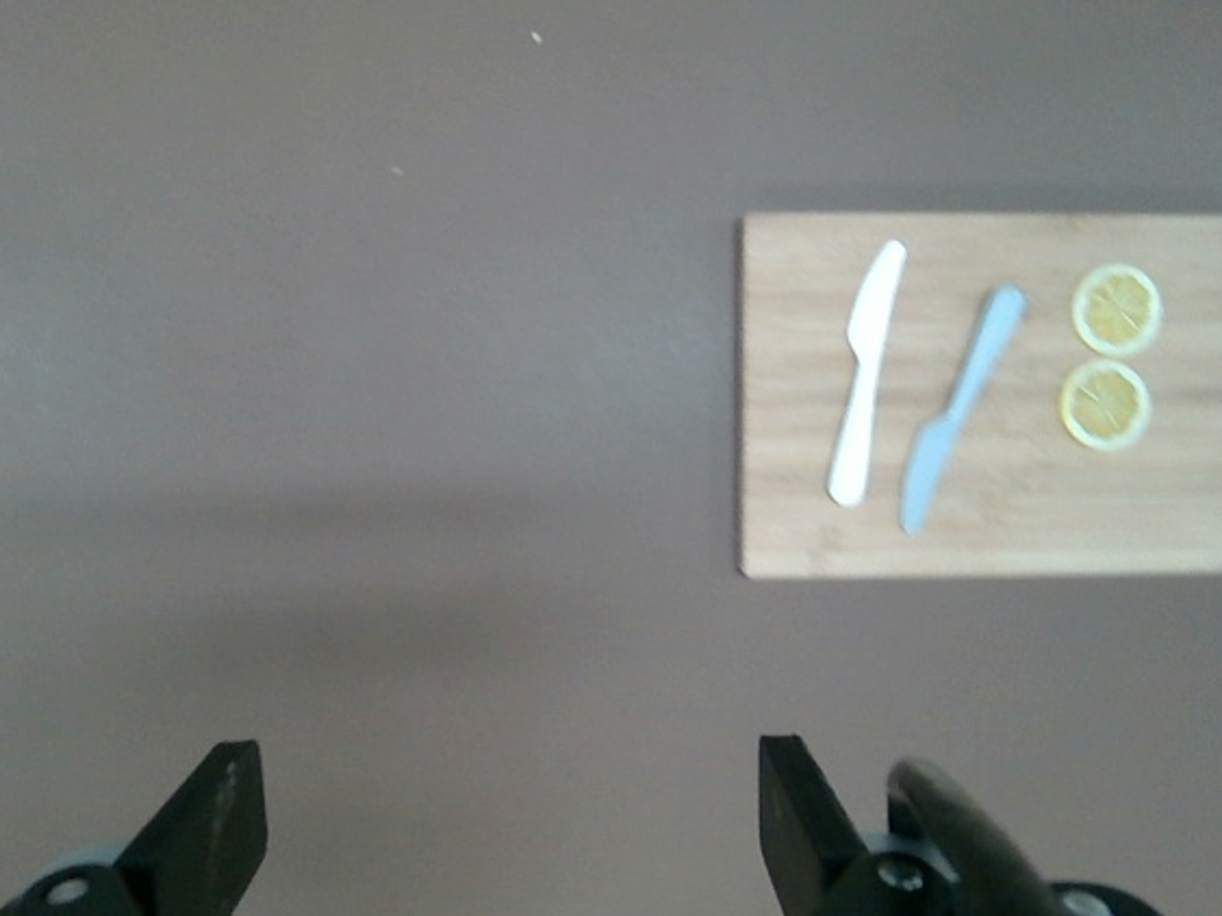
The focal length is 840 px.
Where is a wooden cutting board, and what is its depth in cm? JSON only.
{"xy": [1029, 504], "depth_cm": 55.7}
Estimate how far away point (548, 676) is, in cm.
56.2
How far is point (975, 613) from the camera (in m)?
0.565
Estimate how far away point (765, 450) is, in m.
0.553
